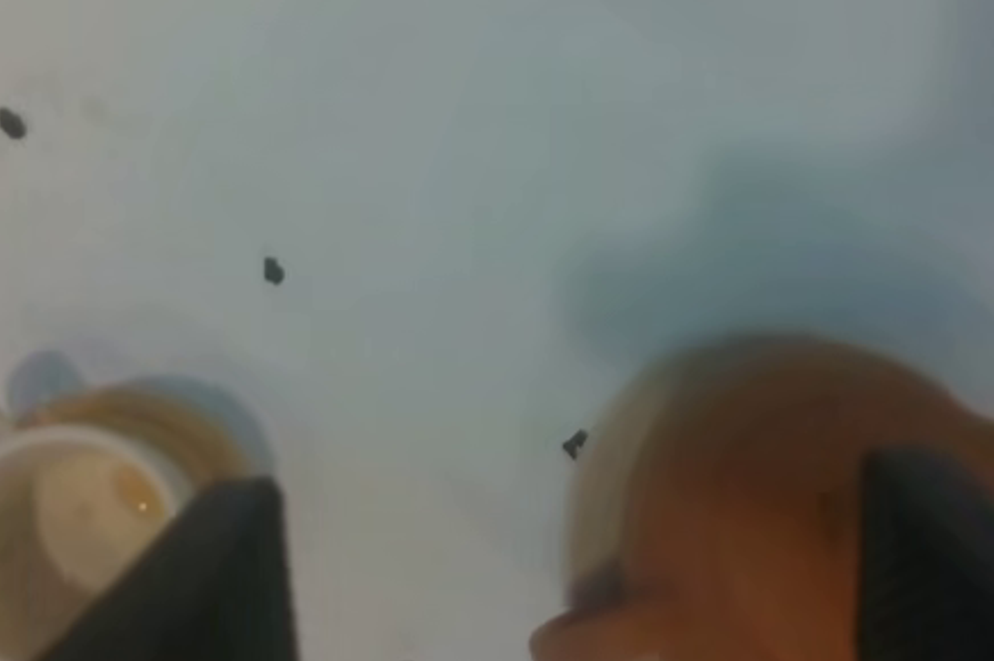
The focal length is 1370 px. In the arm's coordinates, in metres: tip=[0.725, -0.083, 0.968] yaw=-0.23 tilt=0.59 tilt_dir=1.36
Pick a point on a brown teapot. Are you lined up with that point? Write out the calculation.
Brown teapot: at (742, 532)
Spot straight below the gripper: (533, 478)
Gap right in the image ≈ 0.048 m
Gap up in the image ≈ -0.012 m
Image right, in the arm's axes = (cos(yaw), sin(yaw)) = (cos(-0.23), sin(-0.23)) = (0.974, -0.228)
Image up, in the arm's axes = (-sin(yaw), cos(yaw)) = (0.228, 0.974)
Move = gap right × image right + gap up × image up = 0.048 × (0.974, -0.228) + (-0.012) × (0.228, 0.974) = (0.044, -0.023) m
Goal = tip + move = (0.725, -0.083) + (0.044, -0.023) = (0.769, -0.106) m
Distance to move = √(0.044² + (-0.023)²) = 0.050 m
Lined up (within 0.02 m)? 0.050 ≥ 0.02, so no
